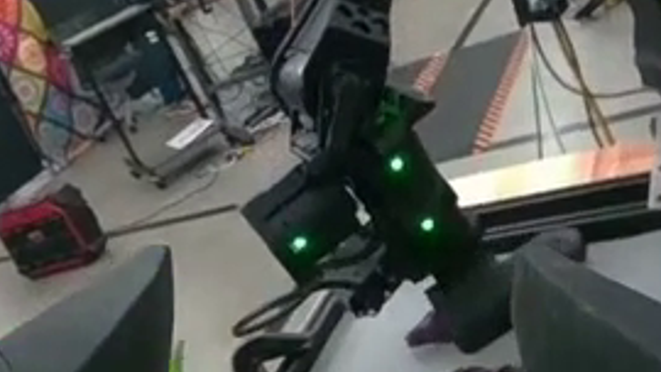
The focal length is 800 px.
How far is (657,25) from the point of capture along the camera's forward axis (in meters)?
0.58

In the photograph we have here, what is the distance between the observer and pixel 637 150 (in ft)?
2.54

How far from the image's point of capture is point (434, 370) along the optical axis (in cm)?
62.7

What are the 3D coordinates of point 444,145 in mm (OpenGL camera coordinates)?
(425, 156, -3044)

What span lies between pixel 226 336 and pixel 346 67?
2.15 meters

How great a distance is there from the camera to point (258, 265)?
2894 mm

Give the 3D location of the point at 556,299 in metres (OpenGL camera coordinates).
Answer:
(0.026, -0.013, -0.095)

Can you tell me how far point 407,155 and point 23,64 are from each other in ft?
15.36

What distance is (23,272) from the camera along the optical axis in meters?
3.91

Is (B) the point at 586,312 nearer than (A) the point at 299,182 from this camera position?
Yes

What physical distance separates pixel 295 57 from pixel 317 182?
0.09 m

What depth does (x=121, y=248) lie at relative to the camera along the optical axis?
12.031 feet

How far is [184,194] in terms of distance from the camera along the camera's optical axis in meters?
3.97

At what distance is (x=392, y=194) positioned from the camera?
553 mm

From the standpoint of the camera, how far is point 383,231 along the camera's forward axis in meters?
0.57

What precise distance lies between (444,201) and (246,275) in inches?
92.82

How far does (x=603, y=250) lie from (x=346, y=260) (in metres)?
0.23

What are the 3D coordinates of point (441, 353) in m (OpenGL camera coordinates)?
(0.086, -0.132, -0.642)

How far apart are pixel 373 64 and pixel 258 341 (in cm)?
31.6

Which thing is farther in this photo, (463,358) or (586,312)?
(463,358)
